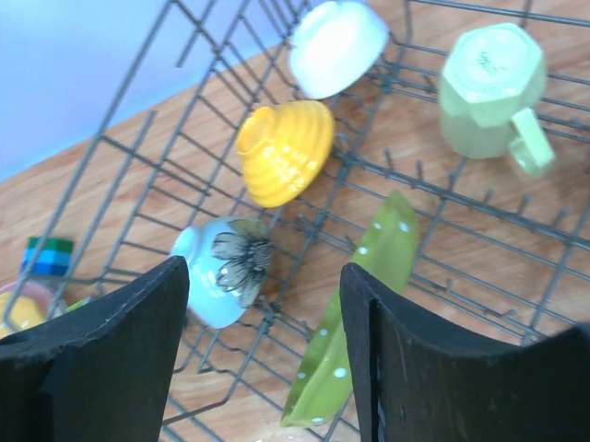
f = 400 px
Estimate, in the real 3D scene, the distance from pixel (373, 141) to pixel (489, 101). Use m. Format: JSON
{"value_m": 0.187}

Estimate, in the real 3D scene, the distance from pixel (472, 185) to pixel (164, 58). Use m. Format: JSON
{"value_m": 0.434}

Estimate, in the real 3D scene, the distance from pixel (368, 35) to pixel (5, 61). Use m. Format: JSON
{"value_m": 0.455}

Camera-to-pixel (368, 35) range, in m? Format: JSON
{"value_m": 0.386}

In this picture, how far from the camera is pixel (150, 325), in m? Format: JSON
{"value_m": 0.106}

